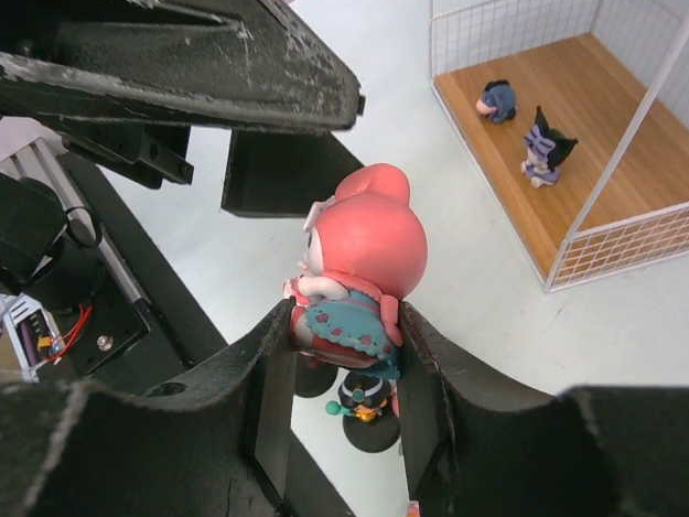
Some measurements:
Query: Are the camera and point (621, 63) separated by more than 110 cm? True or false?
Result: false
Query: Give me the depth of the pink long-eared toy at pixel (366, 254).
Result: 12.3 cm
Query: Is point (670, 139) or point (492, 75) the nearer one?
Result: point (670, 139)
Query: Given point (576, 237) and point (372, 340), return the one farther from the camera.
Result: point (576, 237)
